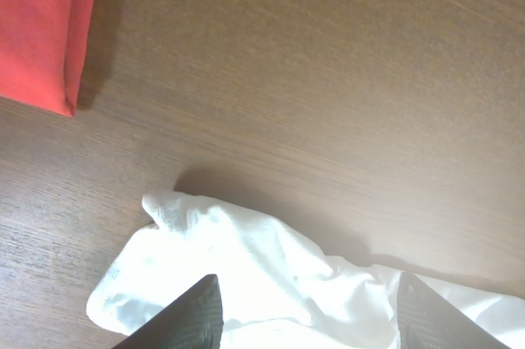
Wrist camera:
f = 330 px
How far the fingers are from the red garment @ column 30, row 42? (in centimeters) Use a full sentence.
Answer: The red garment @ column 30, row 42 lies roughly 22.8 centimetres from the fingertips.
